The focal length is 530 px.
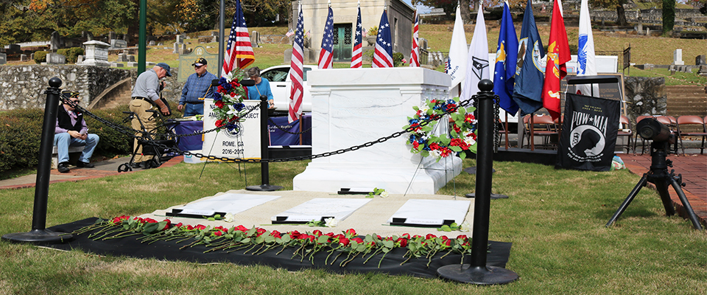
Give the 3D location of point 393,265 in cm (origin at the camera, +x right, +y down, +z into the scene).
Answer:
(28, 84, 373)

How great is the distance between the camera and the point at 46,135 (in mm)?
4582

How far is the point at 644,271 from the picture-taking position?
354cm

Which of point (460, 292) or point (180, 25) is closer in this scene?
point (460, 292)

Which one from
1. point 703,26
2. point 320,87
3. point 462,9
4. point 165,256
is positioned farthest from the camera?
point 703,26

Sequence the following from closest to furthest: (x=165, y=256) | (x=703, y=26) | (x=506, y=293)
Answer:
(x=506, y=293), (x=165, y=256), (x=703, y=26)

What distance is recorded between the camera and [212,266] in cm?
377

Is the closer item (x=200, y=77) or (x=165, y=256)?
(x=165, y=256)

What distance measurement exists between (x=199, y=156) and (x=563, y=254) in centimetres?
393

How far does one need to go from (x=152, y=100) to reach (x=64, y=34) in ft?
166

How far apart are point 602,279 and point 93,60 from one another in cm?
2490

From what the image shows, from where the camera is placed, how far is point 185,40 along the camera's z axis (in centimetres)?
4672

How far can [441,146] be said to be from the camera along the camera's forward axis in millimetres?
6703

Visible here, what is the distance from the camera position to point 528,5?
984 cm

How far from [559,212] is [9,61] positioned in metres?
48.0

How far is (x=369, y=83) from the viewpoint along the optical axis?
7.12 metres

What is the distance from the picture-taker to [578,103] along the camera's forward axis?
351 inches

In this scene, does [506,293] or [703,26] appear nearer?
[506,293]

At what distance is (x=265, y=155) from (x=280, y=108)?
7958 mm

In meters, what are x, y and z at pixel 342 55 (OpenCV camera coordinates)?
(-0.71, -5.72, 32.81)

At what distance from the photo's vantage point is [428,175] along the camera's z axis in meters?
7.04

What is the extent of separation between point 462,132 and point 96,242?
438cm

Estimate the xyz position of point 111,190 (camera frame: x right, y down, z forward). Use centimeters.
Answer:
(-323, 58, 703)
